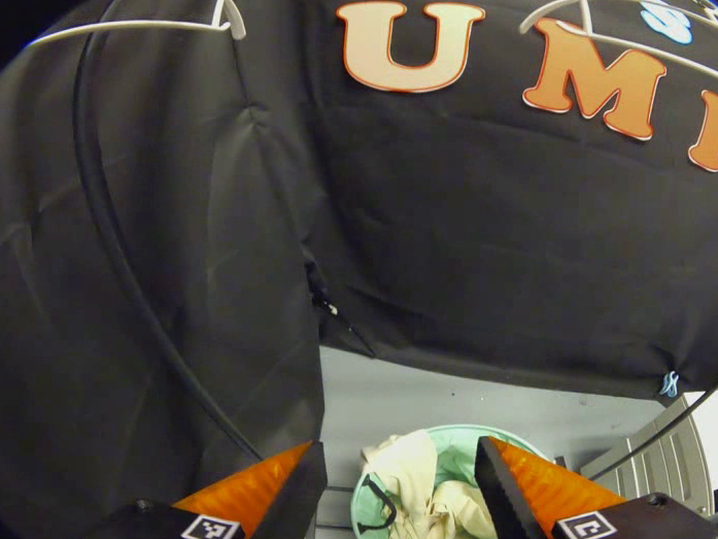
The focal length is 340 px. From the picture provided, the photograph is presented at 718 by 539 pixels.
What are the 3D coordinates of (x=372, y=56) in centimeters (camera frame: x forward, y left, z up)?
(62.9, -1.0, 58.2)

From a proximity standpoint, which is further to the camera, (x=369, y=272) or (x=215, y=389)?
(x=369, y=272)

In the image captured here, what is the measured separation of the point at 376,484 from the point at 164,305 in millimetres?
576

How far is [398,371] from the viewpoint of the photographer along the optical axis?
1.24m

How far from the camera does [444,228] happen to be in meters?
0.88

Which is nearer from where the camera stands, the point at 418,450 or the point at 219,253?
the point at 418,450

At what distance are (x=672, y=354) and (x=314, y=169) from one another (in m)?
1.60

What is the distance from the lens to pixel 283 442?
885mm

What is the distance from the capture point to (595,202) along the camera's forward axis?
2.235 feet

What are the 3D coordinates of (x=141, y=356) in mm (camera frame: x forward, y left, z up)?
(468, 389, -155)

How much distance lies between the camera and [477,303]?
0.99 meters

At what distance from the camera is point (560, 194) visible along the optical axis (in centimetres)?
70.4

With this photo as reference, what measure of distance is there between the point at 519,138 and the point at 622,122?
0.29 m

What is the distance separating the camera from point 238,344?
2.657ft

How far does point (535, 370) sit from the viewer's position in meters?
1.10

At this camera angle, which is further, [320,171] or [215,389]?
[320,171]

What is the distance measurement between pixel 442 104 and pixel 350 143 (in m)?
0.27

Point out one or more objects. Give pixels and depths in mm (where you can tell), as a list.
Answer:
- round green laundry hamper (369, 517): 424 mm
- grey ribbed panel (665, 453)
- cream garment (431, 510): 556 mm
